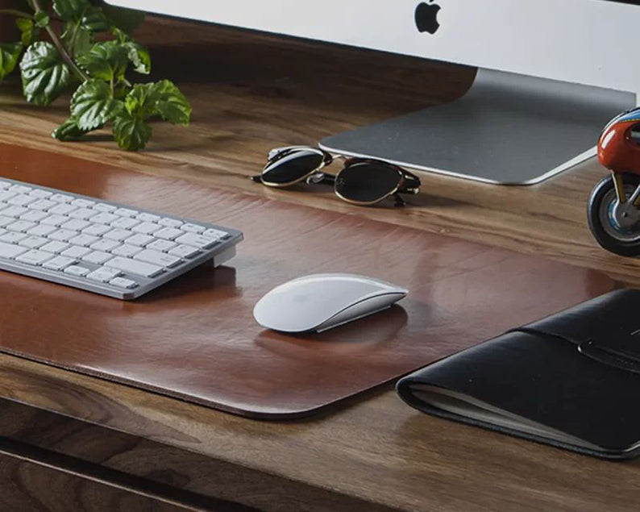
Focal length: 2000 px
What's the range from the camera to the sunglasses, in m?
1.52
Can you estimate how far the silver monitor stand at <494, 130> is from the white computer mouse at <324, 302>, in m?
0.47
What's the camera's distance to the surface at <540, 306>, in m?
1.32
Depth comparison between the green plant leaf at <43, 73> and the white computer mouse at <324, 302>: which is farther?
green plant leaf
